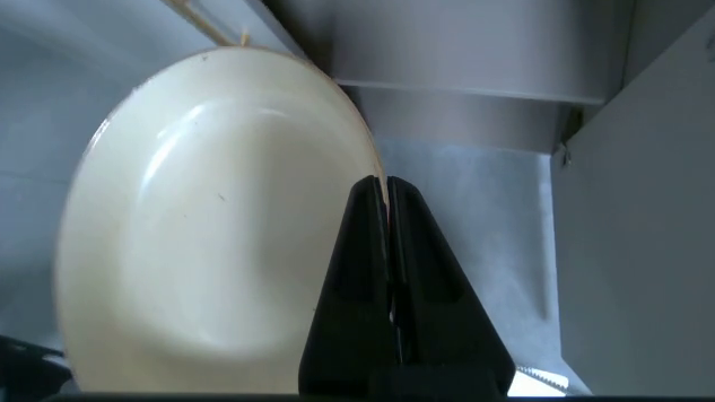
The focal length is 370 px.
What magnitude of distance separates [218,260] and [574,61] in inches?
20.19

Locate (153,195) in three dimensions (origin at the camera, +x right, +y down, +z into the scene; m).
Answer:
(-0.096, -0.002, 0.175)

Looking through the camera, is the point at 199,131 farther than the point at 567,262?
No

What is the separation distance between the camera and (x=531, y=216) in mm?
848

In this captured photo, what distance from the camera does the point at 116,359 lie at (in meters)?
0.155

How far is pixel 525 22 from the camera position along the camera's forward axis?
19.91 inches

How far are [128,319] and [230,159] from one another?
83mm

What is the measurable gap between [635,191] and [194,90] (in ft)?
1.360

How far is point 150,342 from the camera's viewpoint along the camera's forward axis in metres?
0.161

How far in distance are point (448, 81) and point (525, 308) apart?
586mm

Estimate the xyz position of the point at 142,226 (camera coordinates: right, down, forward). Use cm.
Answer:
(-10.0, 1.2, 17.3)

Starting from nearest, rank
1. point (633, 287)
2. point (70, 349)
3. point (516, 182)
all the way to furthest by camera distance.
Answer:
1. point (70, 349)
2. point (633, 287)
3. point (516, 182)

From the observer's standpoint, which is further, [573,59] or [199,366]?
[573,59]

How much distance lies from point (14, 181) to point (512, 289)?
94.7 cm

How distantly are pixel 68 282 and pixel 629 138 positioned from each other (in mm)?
485

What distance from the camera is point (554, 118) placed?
2.399 feet

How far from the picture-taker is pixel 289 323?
0.162 m

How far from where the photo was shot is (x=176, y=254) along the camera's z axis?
0.565ft

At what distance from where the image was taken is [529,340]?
2.775 feet

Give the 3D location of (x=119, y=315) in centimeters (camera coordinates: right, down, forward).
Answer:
(-10.4, 5.0, 16.3)

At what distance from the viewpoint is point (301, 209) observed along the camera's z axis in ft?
0.537

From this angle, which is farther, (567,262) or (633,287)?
(567,262)

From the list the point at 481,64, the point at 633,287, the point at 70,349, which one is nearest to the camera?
the point at 70,349
